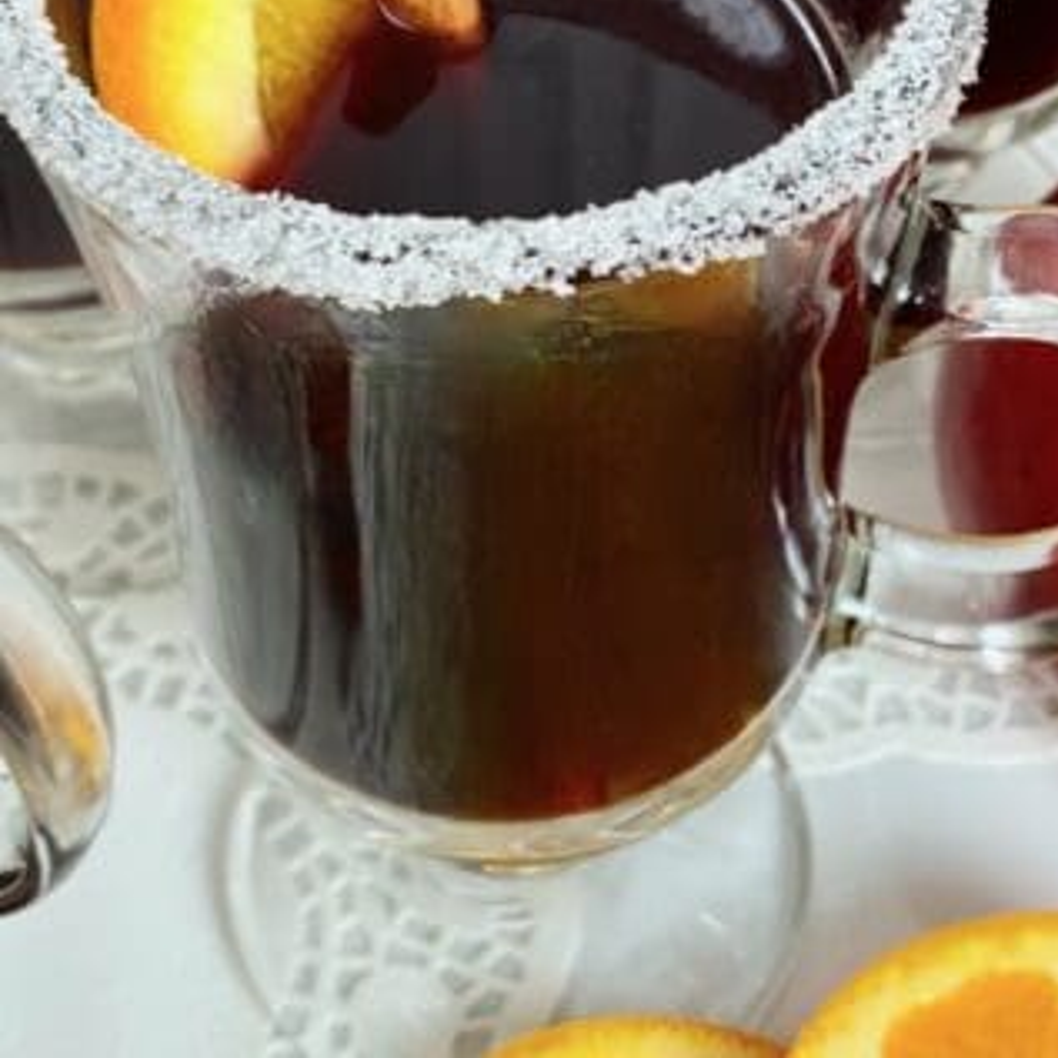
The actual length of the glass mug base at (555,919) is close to 6.2 cm.
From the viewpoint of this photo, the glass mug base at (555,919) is 45.1 cm away.
